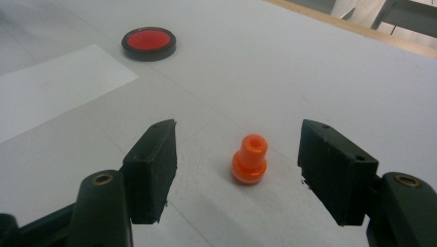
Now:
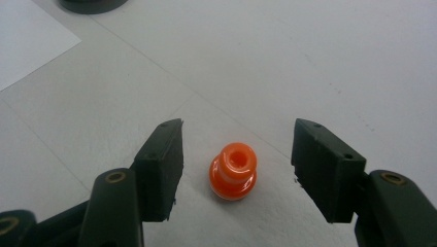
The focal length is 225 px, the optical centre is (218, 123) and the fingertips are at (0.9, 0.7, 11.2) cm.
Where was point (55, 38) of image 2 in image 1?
[120, 75]
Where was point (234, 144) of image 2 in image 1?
[251, 134]
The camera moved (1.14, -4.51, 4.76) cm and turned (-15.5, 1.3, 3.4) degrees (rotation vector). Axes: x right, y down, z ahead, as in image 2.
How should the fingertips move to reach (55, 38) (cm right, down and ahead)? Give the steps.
Match in image 1: (120, 75)
Lens distortion: small
Without the rotation = (120, 75) rotated by (15.5, -1.3, -3.4) degrees = (99, 12)
Disparity in x = 99 - 55 = 44 px
Pixels from centre = 99 - 218 = -119 px
Depth = (focal length * move right - pixels from centre * move ahead) / disparity = (225 * 1.14 - (-119) * 4.76) / 44 = (256.5 - (-566.44)) / 44 = 822.94 / 44 = 18.7 cm
Right of the camera: about -13.7 cm
Down from the camera: about -7.1 cm
From the fingertips = (right, down, depth) - fingertips = (-13.7, -7.1, 18.7) - (0.9, 0.7, 11.2) = (-14.6, -7.8, 7.5) cm
Would the fingertips close on that exact spot? no
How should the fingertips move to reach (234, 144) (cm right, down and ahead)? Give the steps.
Match in image 1: (251, 134)
Lens distortion: small
Without the rotation = (251, 134) rotated by (15.5, -1.3, -3.4) degrees = (245, 70)
Disparity in y = 70 - 144 = -74 px
Pixels from centre = 70 - 123 = -53 px
Depth = (focal length * move down - pixels from centre * move ahead) / disparity = (225 * (-4.51) - (-53) * 4.76) / (-74) = (-1014.75 - (-252.28)) / (-74) = -762.47 / (-74) = 10.3 cm
Right of the camera = (x - centre x) * depth / focal length = (234 - 218) * 10.3 / 225 = 0.7 cm
Down from the camera = (y - centre y) * depth / focal length = (144 - 123) * 10.3 / 225 = 1.0 cm
From the fingertips = (right, down, depth) - fingertips = (0.7, 1.0, 10.3) - (0.9, 0.7, 11.2) = (-0.2, 0.3, -0.9) cm
Would the fingertips close on that exact spot? yes
